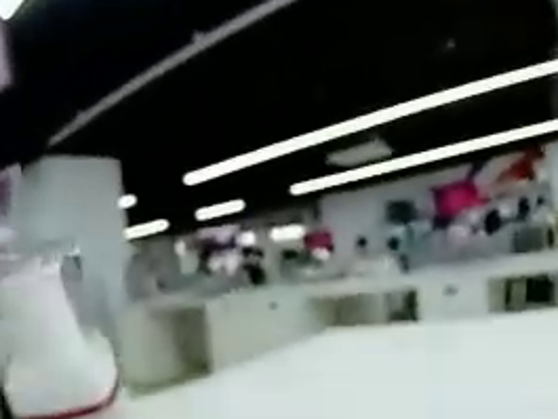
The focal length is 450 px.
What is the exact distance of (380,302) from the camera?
2.757 meters

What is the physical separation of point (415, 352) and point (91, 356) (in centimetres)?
80.5

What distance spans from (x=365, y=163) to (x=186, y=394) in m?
4.536

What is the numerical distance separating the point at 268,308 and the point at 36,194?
2613mm

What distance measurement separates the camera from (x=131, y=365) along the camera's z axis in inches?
134.74

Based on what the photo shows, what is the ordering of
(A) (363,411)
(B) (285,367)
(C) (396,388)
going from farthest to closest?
(B) (285,367) → (C) (396,388) → (A) (363,411)

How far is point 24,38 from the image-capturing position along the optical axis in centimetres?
273.9

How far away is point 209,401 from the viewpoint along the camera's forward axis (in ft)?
2.088

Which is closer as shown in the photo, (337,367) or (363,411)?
(363,411)

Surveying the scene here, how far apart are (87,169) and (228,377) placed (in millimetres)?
3965

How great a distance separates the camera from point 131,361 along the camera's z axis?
343.4cm

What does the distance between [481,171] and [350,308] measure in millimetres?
2899

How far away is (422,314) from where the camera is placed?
2.325 m

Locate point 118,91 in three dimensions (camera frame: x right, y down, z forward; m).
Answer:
(-1.352, -1.066, 3.684)

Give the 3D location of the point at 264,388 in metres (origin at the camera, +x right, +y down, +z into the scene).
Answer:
(-0.012, 0.283, 0.682)

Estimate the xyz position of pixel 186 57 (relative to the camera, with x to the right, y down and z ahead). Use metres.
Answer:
(-0.654, -1.181, 3.297)

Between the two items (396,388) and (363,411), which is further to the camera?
(396,388)

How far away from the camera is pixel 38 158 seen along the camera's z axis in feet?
13.175

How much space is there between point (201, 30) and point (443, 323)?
2.803 metres

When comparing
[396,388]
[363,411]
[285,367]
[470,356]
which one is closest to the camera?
[363,411]

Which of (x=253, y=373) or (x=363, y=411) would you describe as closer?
(x=363, y=411)

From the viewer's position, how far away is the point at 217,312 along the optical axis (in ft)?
10.072

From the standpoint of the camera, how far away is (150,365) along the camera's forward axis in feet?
11.353
